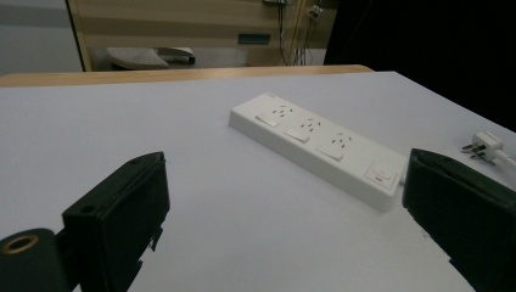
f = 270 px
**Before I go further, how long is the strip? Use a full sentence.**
The real-world length of the strip comes to approximately 21.2 cm.

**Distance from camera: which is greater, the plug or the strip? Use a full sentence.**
Ranking the plug and the strip by depth, the farther comes out as the plug.

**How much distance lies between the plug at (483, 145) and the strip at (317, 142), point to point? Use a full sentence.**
The distance of the plug from the strip is about 26.8 cm.

